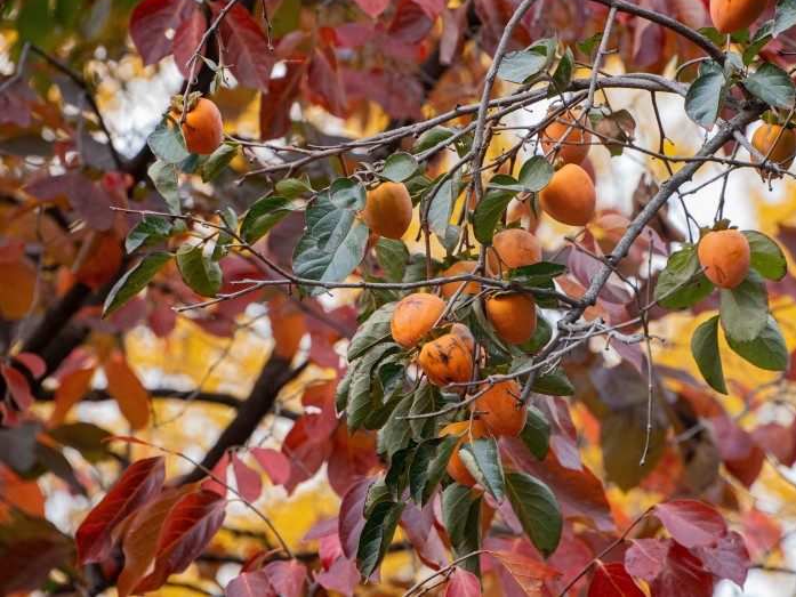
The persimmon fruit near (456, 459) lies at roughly 1.2 m from the camera.
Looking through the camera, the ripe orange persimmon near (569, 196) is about 1.3 m away.
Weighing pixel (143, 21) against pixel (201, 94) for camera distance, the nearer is pixel (201, 94).
